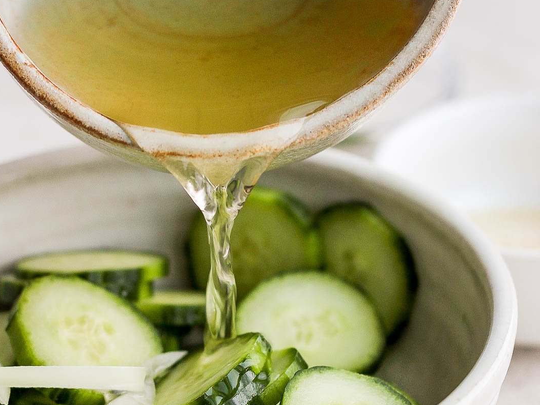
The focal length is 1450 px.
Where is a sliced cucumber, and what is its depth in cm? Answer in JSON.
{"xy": [79, 326], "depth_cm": 42.0}
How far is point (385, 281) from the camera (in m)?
0.447
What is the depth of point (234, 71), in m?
0.390
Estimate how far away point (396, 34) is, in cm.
37.4
